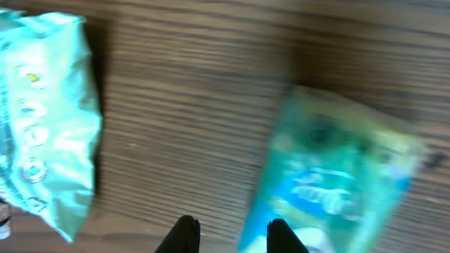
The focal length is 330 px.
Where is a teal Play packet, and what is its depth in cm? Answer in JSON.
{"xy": [345, 153], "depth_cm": 11.6}
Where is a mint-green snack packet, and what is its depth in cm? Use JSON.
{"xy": [22, 56], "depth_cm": 13.2}
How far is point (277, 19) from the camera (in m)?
0.138
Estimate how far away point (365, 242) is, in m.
0.122
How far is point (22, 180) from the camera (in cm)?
16.3
